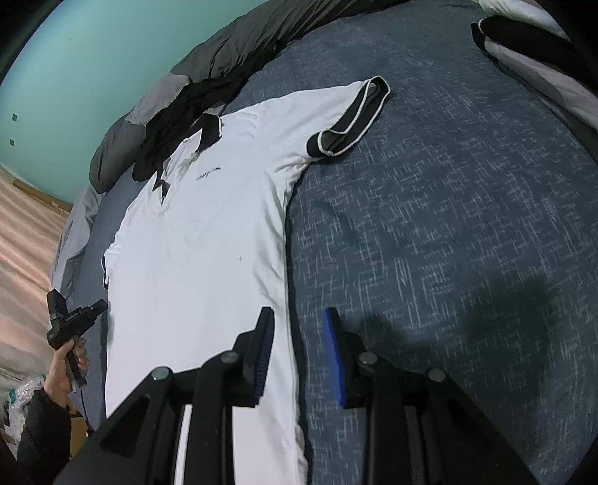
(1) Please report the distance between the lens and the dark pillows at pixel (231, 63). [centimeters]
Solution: 53.3 centimeters
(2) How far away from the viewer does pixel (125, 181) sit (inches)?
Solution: 28.7 inches
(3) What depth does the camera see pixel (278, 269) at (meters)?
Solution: 0.197 meters
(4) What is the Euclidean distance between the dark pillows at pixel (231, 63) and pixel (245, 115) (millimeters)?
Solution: 434 millimeters
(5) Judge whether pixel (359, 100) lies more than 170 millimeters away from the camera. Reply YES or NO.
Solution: YES
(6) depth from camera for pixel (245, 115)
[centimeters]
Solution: 34.9 centimeters
